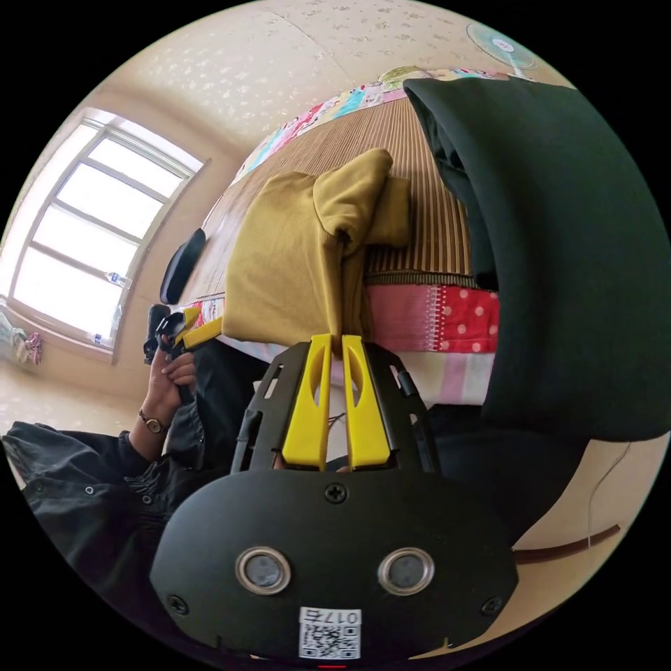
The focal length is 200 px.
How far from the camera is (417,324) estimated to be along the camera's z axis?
0.183m

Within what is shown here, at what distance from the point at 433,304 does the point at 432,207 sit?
13.2 centimetres

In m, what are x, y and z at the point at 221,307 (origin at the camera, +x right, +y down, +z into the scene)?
(-0.259, -0.083, 0.402)

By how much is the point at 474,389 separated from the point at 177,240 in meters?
1.996

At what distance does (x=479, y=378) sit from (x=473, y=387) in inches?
0.41

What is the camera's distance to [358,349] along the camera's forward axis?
0.108 meters

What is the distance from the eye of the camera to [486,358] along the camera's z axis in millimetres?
150

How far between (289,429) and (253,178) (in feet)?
3.611

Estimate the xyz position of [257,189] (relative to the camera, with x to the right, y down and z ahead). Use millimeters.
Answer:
(-292, -587, 576)

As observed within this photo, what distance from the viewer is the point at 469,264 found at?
6.17 inches

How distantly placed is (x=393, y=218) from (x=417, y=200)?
8.1 cm

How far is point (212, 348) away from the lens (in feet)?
1.575

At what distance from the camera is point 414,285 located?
185mm

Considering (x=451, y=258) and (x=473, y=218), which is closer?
(x=473, y=218)

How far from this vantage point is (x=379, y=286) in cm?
20.5

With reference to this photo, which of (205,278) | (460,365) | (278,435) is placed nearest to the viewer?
(278,435)

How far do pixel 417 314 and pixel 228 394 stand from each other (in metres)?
0.439

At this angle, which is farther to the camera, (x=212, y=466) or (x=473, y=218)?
(x=212, y=466)

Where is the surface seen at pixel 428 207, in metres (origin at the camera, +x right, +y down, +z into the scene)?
(0.118, -0.171, 0.195)

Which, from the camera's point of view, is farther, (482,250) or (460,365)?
(460,365)

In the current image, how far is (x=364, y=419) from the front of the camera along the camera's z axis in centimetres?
7.2

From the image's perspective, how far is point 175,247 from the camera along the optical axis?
1189 millimetres

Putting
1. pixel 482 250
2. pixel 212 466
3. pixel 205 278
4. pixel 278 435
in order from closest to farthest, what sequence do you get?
pixel 278 435 < pixel 482 250 < pixel 212 466 < pixel 205 278
